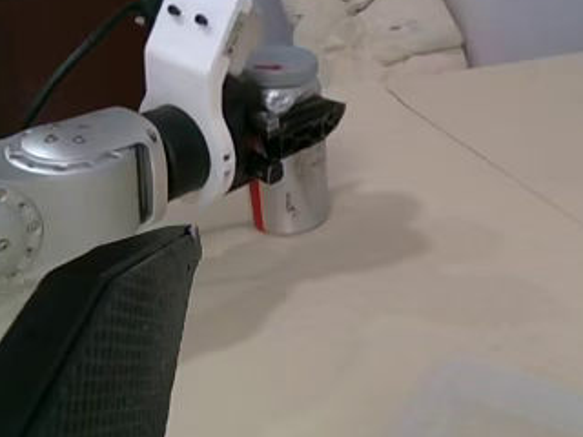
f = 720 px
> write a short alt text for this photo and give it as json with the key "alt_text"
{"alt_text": "a white and black robot arm with its gripper at a silver container on a pale surface"}
> Find which of the jar at 296,184 and pixel 86,436 lies farther from the camera. Answer in a sentence.
The jar at 296,184 is farther.
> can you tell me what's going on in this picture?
a robot arm is reaching over a pale tabletop with its black gripper at a silver cylinder, and another dark gripper finger pokes in from the lower left.
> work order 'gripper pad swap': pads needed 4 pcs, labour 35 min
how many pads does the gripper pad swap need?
4 pcs
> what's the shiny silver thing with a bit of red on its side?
it's a cylindrical metallic container, like a can or bottle, with a grey top.
